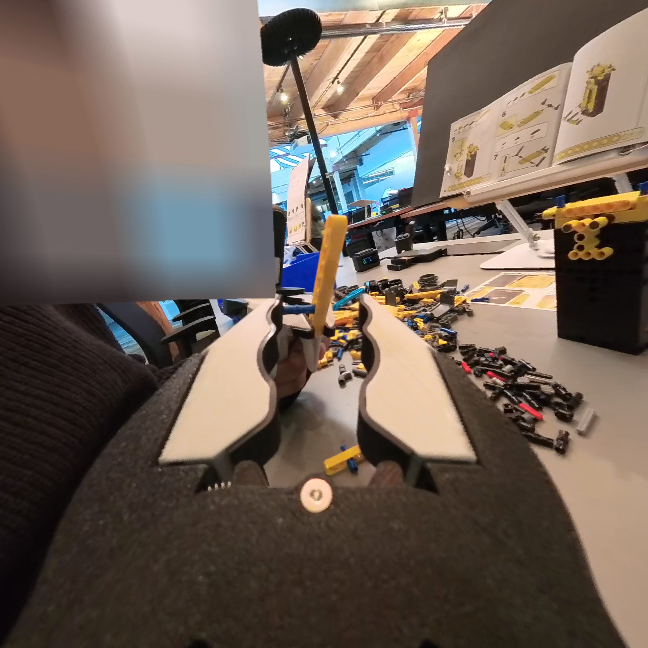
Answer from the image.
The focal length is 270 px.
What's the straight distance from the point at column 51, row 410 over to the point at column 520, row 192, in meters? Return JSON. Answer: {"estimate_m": 0.583}
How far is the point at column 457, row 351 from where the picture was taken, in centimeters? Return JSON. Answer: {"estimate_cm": 29.5}
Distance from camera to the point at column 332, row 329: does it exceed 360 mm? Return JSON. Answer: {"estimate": false}
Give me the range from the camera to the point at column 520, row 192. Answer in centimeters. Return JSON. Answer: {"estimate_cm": 40.7}
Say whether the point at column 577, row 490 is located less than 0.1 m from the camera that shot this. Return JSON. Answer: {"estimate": false}
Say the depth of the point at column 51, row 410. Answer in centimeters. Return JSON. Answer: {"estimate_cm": 17.9}
